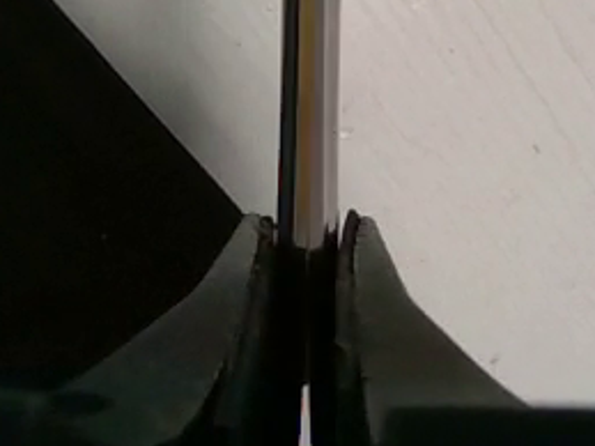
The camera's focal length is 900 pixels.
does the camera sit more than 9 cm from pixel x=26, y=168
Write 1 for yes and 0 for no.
1
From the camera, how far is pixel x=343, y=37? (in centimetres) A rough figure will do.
about 23 cm
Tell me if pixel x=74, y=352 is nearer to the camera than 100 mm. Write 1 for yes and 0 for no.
0
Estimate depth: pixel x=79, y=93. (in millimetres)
about 214 mm
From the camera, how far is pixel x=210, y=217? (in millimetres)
about 230 mm
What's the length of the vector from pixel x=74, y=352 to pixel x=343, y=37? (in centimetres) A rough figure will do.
about 11 cm
